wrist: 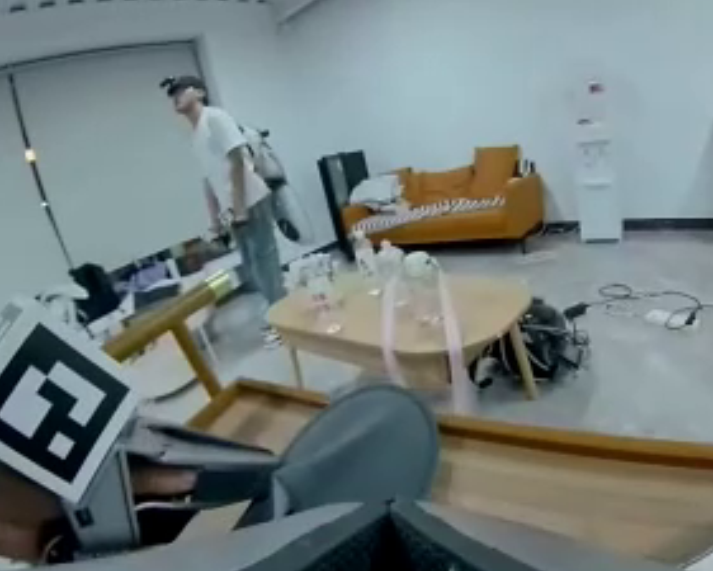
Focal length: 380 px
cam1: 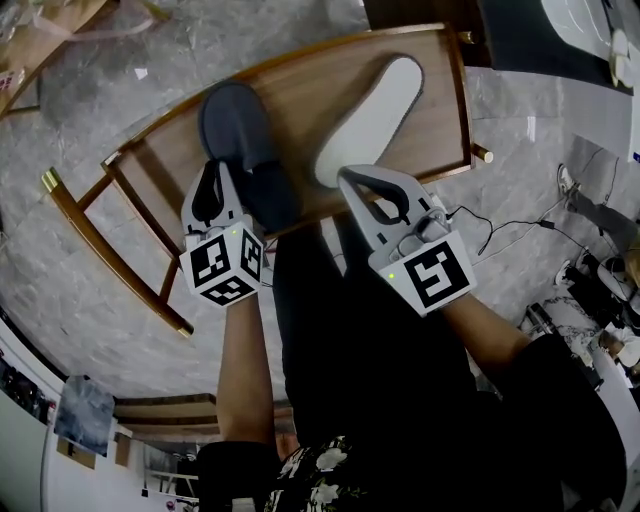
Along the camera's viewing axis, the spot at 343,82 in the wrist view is 12.2 feet out.
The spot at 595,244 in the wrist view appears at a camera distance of 8.0 feet.
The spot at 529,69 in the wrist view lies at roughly 8.5 feet from the camera.
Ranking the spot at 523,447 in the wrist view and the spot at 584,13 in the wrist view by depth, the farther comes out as the spot at 584,13 in the wrist view.
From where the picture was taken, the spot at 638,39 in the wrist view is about 6.6 feet away.
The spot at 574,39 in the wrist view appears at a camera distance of 7.5 feet.
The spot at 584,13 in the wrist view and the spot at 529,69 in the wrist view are 1.9 feet apart.
